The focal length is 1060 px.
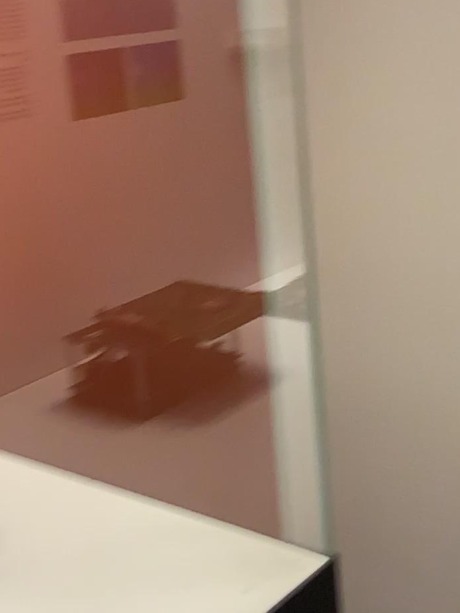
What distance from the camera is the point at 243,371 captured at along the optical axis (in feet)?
4.61

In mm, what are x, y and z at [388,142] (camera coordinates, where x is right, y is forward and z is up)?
(244, 1604, 251)

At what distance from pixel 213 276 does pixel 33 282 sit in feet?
1.20

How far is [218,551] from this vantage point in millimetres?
955

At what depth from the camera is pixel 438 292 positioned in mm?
1629

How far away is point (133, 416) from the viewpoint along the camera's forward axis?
1355 millimetres

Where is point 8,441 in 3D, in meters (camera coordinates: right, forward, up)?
(-0.27, 1.35, -0.16)

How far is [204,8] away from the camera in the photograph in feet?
5.27

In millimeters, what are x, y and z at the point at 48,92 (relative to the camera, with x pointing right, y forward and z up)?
(-242, 1409, 285)

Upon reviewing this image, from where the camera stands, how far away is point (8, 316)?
4.63ft

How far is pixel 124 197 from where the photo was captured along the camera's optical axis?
1585mm

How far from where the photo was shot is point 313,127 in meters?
1.65

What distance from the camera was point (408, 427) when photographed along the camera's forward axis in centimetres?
174
